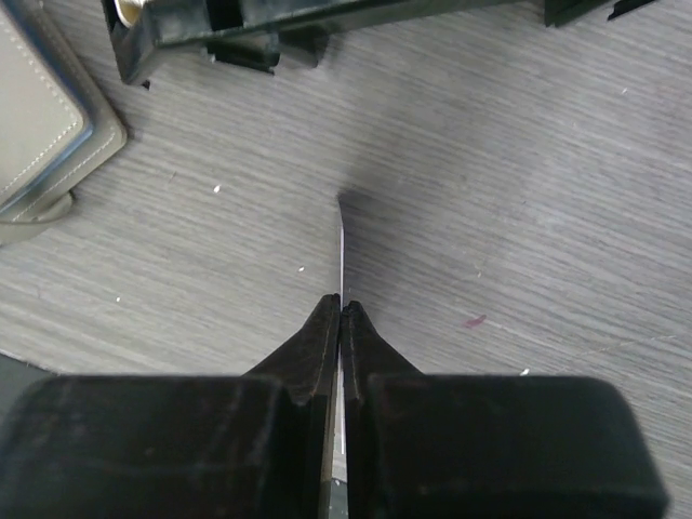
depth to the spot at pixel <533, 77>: 151 mm
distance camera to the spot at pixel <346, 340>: 105 mm
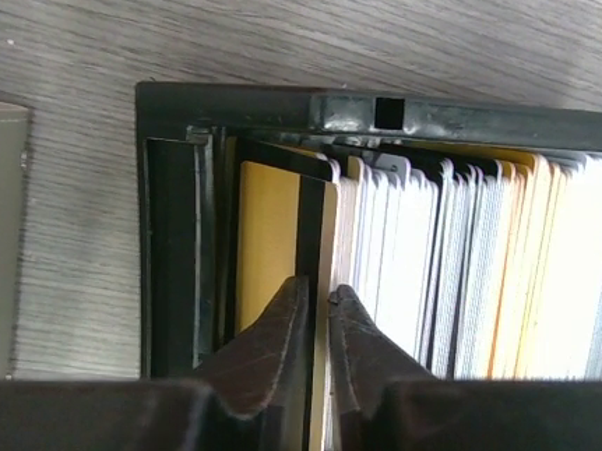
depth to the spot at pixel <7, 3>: 167 mm
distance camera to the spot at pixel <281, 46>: 186 mm
